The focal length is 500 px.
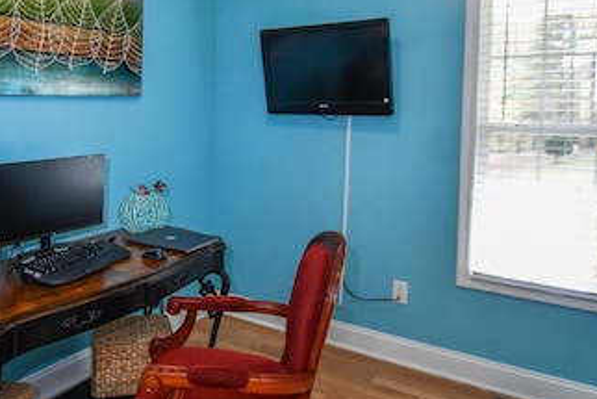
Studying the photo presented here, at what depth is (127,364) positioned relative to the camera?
2.36 meters

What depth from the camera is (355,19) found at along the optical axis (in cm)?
281

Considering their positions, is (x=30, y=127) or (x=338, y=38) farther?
(x=338, y=38)

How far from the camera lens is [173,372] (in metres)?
1.57

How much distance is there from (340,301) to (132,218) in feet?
4.39

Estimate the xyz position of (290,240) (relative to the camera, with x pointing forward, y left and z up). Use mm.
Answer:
(3268, 77, -241)

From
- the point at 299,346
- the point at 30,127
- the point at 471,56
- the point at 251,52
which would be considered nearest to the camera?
the point at 299,346

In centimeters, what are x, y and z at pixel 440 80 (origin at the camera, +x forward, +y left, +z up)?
(268, -73, 64)

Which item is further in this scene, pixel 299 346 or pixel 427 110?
pixel 427 110

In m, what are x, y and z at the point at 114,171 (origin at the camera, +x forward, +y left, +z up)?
(2.64, 1.03, 0.16)

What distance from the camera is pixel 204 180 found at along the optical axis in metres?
3.36

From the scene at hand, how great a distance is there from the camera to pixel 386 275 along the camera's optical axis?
3019 mm

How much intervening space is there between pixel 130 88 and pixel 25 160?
73 centimetres

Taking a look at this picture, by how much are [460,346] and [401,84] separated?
55.7 inches

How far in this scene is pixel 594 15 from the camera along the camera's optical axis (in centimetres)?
231

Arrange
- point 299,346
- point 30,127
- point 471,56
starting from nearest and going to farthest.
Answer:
point 299,346 → point 30,127 → point 471,56

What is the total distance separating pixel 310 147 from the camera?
3.10 meters

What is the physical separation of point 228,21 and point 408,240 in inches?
70.5

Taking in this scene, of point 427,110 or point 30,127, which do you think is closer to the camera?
point 30,127

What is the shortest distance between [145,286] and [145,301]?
64 millimetres

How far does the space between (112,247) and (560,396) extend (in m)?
2.21

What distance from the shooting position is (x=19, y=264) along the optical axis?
6.23ft

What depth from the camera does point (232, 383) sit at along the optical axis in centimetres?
155
